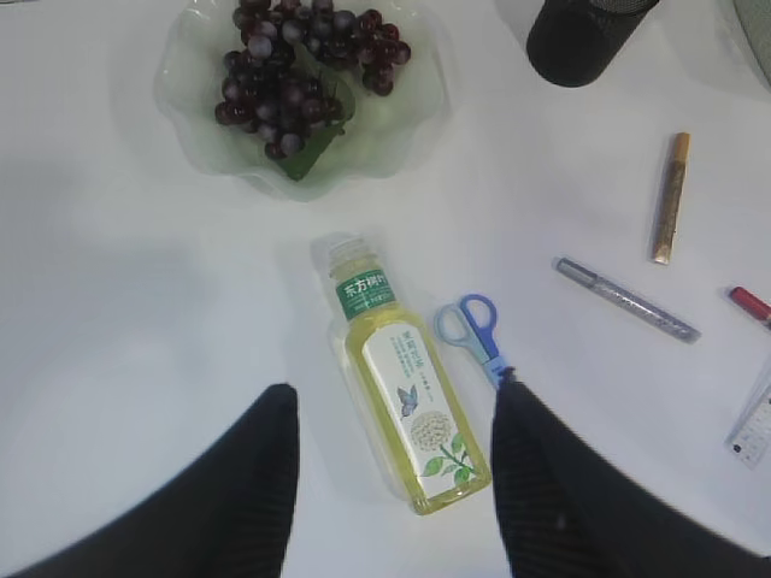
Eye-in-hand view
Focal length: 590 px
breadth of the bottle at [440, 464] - 2.3in
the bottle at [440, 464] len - 7.9in
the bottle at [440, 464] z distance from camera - 15.9in
